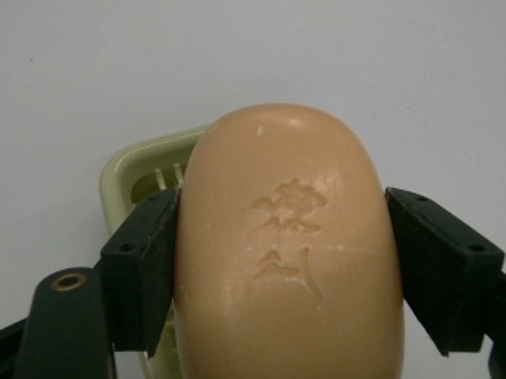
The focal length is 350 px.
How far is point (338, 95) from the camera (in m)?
0.22
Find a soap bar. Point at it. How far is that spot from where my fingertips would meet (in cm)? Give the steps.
Where the fingertips would meet: pixel (275, 216), depth ≈ 11.4 cm
Soap bar: pixel (289, 318), depth ≈ 7.0 cm
Ahead = object depth - fingertip depth = 7.0 - 11.4 = -4.4 cm
Right of the fingertips ≈ -0.1 cm
Down from the fingertips ≈ 1.8 cm
Distance = √(ahead² + right² + down²) = √((-4.4)² + (-0.1)² + 1.8²) = 4.8 cm
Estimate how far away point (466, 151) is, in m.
0.20
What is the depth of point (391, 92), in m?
0.22
